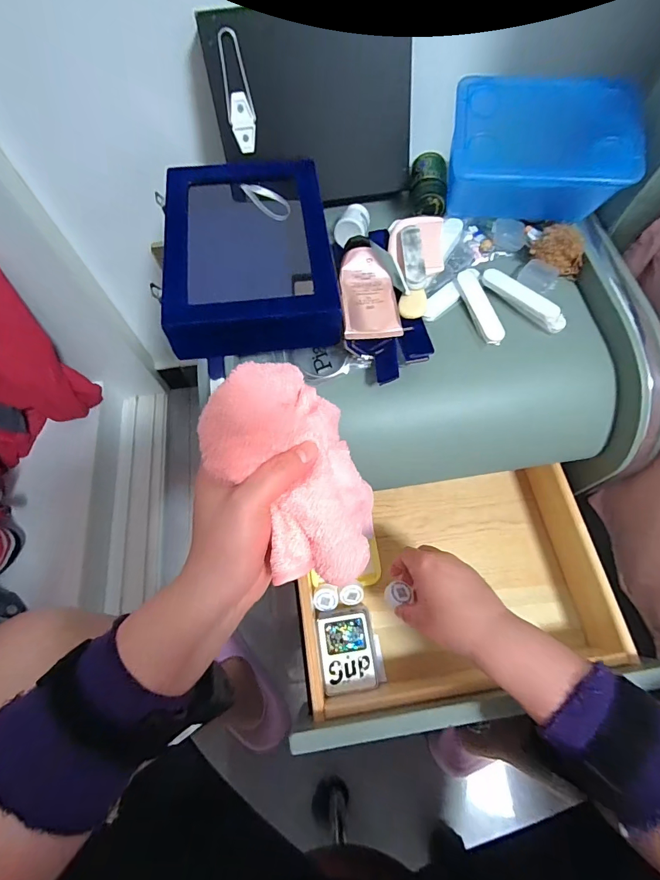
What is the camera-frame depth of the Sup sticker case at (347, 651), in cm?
45.0
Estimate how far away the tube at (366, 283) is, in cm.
37.9
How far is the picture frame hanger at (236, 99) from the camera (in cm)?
39.6
